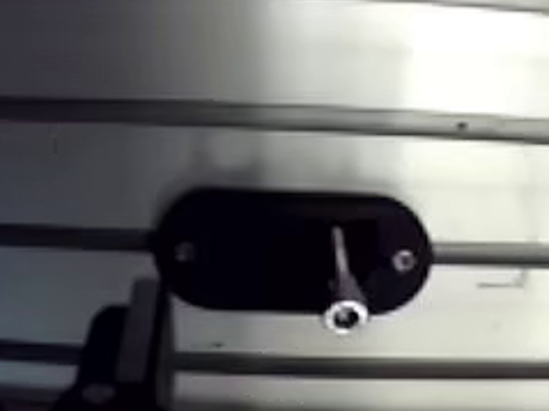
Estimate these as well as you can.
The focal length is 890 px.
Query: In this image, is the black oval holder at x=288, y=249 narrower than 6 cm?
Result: Yes.
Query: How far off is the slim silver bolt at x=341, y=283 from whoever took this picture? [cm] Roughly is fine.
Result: It's 29 cm away.
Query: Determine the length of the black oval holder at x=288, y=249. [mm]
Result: It's 105 mm long.
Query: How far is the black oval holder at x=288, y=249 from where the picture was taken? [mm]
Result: Maybe 319 mm.
